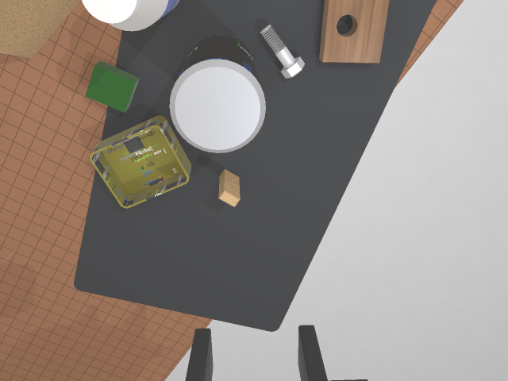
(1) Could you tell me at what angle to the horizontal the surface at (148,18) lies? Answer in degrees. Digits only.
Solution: 69
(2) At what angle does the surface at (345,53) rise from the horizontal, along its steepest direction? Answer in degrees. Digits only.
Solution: 0
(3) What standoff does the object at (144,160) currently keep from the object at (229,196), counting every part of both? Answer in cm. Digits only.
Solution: 3.0
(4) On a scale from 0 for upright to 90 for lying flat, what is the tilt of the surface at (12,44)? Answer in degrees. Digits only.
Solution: 24
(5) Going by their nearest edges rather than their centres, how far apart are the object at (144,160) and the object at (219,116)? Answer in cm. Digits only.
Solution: 3.7
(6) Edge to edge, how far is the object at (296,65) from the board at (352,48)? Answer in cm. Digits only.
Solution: 1.5
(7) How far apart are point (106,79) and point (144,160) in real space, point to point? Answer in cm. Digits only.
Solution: 8.9
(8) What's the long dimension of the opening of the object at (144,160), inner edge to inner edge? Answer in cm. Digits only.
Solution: 7.1
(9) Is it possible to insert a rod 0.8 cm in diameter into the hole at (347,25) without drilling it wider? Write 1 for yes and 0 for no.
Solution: 1
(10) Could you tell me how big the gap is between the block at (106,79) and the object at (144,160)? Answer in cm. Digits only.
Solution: 1.9
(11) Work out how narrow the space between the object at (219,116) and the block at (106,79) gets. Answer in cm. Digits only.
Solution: 4.2
